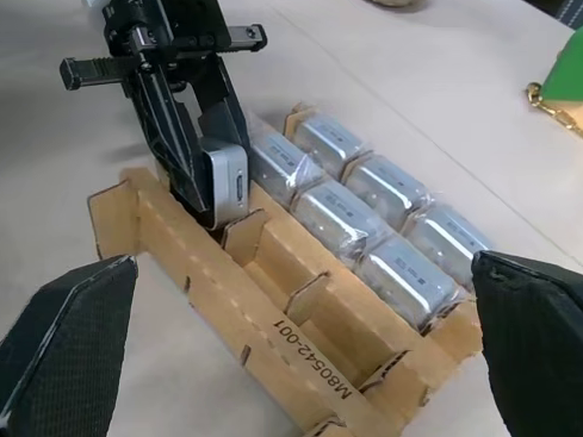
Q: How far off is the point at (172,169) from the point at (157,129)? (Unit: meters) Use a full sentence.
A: The distance of the point at (157,129) from the point at (172,169) is about 0.02 meters.
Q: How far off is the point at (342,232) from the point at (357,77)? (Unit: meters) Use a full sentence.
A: The distance of the point at (357,77) from the point at (342,232) is about 0.26 meters.
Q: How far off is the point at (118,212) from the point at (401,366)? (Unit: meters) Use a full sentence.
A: The distance of the point at (401,366) from the point at (118,212) is about 0.15 meters.
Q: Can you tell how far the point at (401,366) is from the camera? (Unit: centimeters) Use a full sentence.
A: In this image, the depth of the point at (401,366) is roughly 21 centimeters.
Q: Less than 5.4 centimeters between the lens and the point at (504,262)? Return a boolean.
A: false
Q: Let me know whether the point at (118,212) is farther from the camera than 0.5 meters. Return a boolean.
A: false
